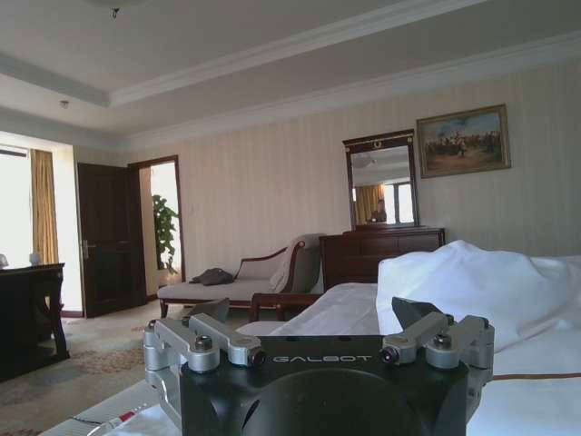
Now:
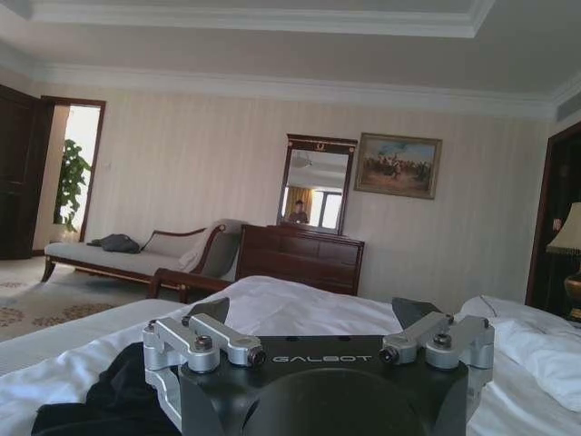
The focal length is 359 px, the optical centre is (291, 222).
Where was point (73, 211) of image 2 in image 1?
[171, 255]
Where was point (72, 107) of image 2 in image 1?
[152, 167]
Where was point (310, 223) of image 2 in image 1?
[386, 221]
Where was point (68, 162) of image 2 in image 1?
[158, 214]
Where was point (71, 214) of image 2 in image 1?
[170, 259]
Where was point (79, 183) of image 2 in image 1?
[171, 231]
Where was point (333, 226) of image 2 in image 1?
[411, 218]
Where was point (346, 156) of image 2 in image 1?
[406, 147]
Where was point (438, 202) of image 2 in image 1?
[516, 169]
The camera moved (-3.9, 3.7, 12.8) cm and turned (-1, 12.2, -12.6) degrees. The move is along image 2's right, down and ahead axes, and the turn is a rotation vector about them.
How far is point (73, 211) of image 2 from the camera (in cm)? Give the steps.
In image 1: (171, 255)
Lens distortion: small
Corrected for the turn = (171, 255) rotated by (1, -12.2, 12.6) degrees = (74, 213)
Disparity in y = 213 - 211 = 2 px, too small to triangulate
Depth: about 464.0 cm
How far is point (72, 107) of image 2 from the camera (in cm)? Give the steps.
In image 1: (152, 167)
Lens distortion: small
Corrected for the turn = (152, 167) rotated by (1, -12.2, 12.6) degrees = (73, 113)
Disparity in y = 113 - 107 = 6 px, too small to triangulate
Depth: about 453.5 cm
